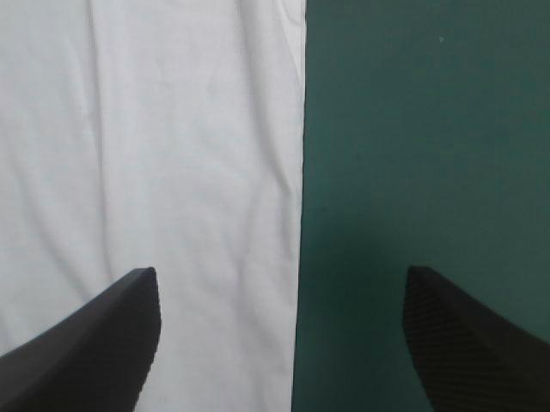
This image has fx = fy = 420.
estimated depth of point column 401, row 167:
250 millimetres
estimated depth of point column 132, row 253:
269 millimetres
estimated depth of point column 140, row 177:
270 millimetres
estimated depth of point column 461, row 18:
255 millimetres
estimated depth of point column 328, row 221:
253 millimetres
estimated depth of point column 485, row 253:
236 millimetres
